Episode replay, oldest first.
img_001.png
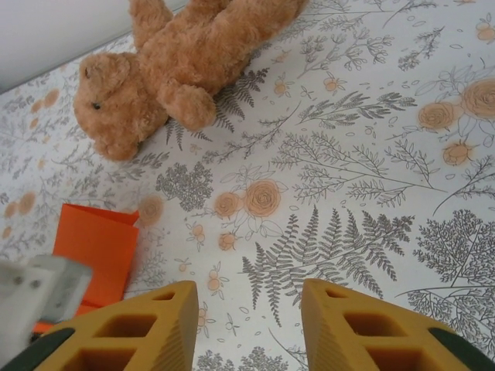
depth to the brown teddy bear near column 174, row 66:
326 millimeters
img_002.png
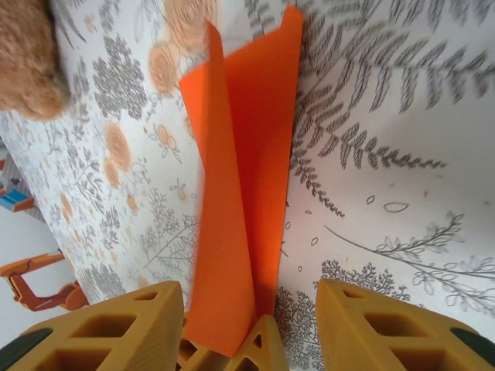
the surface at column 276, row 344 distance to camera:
157 millimeters
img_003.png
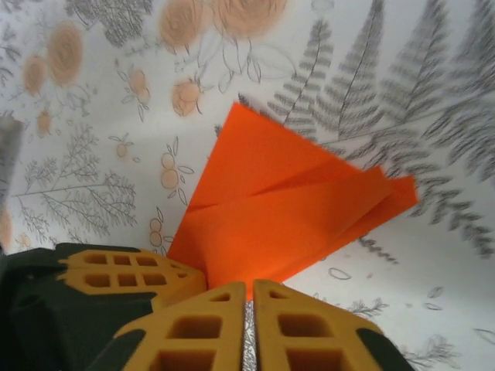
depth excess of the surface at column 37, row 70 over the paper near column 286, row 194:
97 millimeters
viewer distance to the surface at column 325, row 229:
123 millimeters
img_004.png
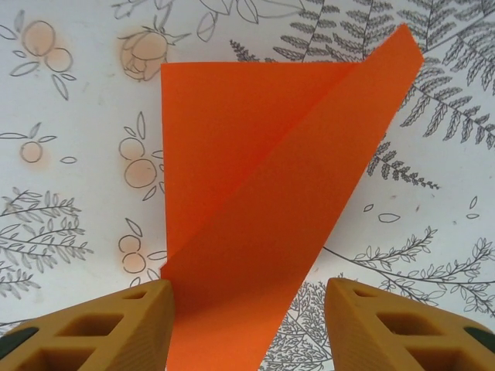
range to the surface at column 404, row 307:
73 millimeters
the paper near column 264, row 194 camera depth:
96 millimeters
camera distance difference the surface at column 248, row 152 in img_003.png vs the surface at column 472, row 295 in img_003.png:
35 millimeters
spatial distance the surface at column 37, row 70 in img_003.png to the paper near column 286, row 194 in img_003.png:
221 millimeters
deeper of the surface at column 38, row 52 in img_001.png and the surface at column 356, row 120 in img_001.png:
the surface at column 38, row 52 in img_001.png
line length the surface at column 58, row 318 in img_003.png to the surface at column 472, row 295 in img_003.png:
141 millimeters
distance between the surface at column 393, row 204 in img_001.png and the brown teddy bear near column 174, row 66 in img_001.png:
259 millimeters
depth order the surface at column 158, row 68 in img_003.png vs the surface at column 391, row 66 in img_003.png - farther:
the surface at column 158, row 68 in img_003.png
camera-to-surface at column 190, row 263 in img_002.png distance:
240 millimeters
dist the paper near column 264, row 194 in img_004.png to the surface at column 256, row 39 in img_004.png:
59 millimeters
